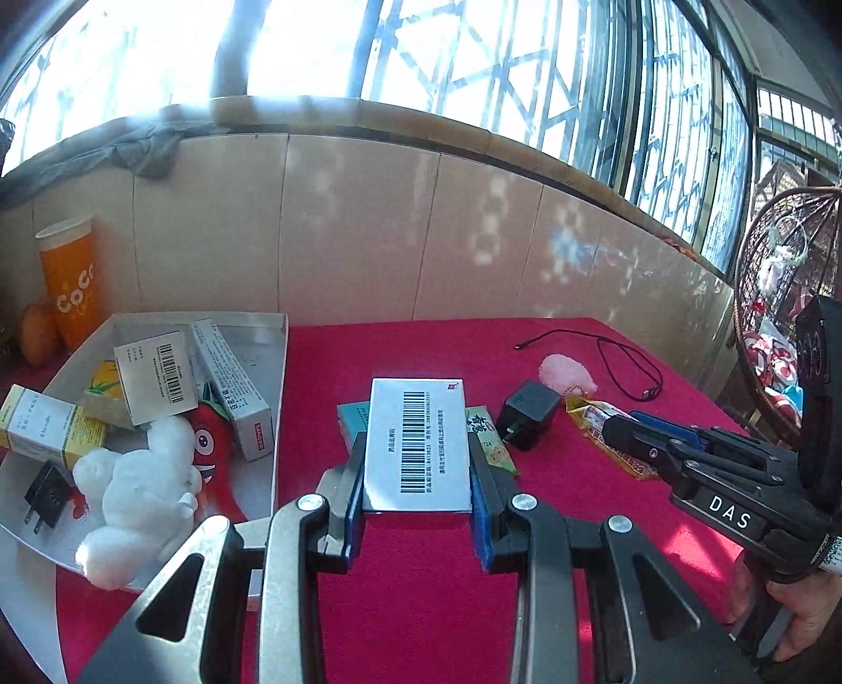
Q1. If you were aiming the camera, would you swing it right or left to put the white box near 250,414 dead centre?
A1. Left

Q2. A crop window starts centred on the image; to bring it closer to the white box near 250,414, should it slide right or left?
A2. Left

